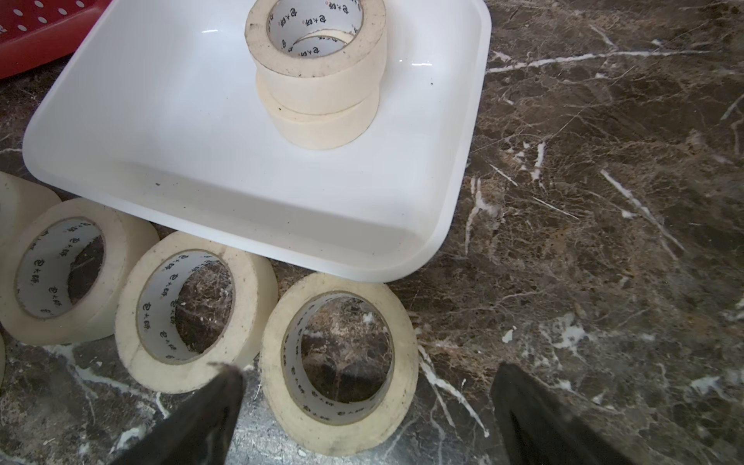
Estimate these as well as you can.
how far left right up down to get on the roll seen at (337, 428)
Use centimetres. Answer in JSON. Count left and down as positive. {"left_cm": 2.3, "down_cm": 9.6}
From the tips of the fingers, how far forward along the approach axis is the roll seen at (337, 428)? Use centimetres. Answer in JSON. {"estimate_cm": 3.6}
